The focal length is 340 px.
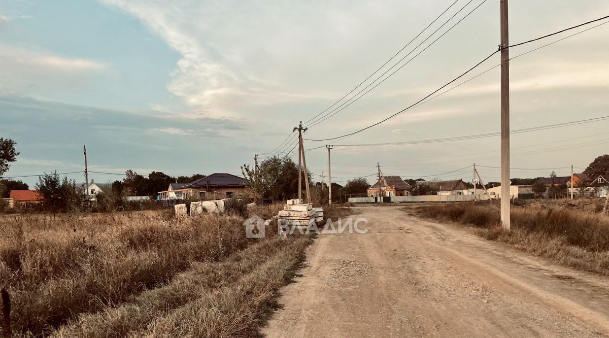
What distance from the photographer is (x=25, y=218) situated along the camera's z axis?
14938 mm

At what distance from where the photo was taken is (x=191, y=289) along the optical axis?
5559mm

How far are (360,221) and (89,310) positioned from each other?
14.9 meters

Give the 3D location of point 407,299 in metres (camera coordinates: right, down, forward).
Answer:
(1.63, 2.05, 5.40)

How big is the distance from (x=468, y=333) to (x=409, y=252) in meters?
5.34

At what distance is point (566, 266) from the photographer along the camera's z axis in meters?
7.26

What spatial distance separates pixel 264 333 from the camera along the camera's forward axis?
418 centimetres

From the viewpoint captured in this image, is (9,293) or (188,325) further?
(9,293)

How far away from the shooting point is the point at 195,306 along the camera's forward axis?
4.55 meters

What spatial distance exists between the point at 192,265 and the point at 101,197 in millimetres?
24738

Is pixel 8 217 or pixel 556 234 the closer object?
pixel 556 234

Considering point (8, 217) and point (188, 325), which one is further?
point (8, 217)

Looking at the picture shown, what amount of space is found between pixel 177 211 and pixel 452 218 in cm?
1429

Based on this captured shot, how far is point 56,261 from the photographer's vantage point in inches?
269

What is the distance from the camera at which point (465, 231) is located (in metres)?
13.2

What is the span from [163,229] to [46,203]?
2461cm

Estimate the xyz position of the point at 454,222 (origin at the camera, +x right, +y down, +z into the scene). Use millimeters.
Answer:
(7194, 2568, 16422)

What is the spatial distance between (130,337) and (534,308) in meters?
5.20

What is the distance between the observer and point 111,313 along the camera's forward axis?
4.28m

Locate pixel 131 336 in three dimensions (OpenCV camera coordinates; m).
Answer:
(-1.85, 1.79, 3.66)

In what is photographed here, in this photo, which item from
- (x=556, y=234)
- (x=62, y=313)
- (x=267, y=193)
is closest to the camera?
(x=62, y=313)

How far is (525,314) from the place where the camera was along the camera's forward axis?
4.54 m

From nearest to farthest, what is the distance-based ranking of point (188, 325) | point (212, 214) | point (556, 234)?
point (188, 325) < point (556, 234) < point (212, 214)
